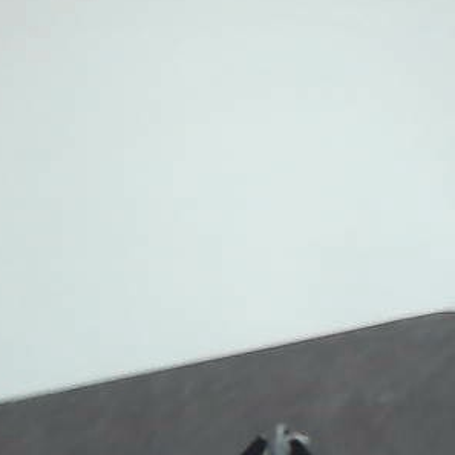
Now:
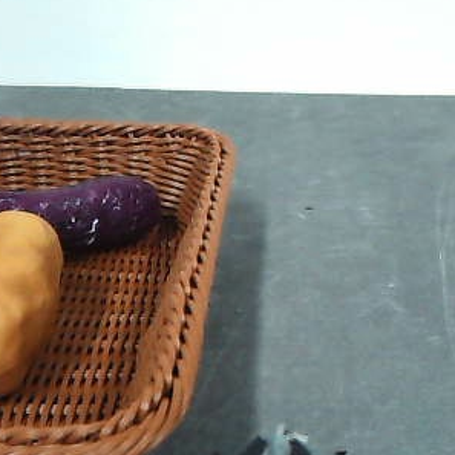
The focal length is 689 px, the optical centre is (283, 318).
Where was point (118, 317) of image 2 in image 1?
out of view
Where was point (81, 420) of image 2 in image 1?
out of view
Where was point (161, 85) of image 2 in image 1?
[56, 385]
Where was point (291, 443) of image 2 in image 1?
on the gripper
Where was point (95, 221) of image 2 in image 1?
out of view
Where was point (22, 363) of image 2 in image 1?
out of view
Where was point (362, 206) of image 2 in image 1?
out of view
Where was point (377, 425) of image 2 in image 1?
out of view
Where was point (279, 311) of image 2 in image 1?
out of view
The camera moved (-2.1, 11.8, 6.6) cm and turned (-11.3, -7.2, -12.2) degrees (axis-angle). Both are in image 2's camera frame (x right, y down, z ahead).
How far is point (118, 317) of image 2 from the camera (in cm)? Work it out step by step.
In image 1: out of view, so can't triangulate
Depth ≈ 35.1 cm
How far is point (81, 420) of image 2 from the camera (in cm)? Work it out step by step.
In image 1: out of view, so can't triangulate
Depth ≈ 28.9 cm
